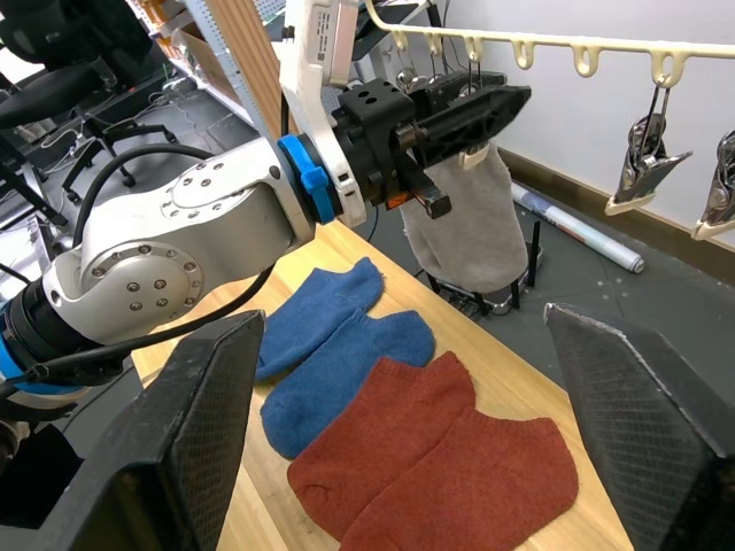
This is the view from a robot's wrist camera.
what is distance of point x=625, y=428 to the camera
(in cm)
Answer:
Approximately 7.4 cm.
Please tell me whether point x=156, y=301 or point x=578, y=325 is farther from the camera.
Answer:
Point x=156, y=301.
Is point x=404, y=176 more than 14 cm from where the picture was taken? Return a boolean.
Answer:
True
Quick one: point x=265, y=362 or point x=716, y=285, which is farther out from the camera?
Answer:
Point x=716, y=285.
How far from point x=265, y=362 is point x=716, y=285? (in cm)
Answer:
Approximately 105.5 cm.
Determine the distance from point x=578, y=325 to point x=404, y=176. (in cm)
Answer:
Approximately 16.0 cm.
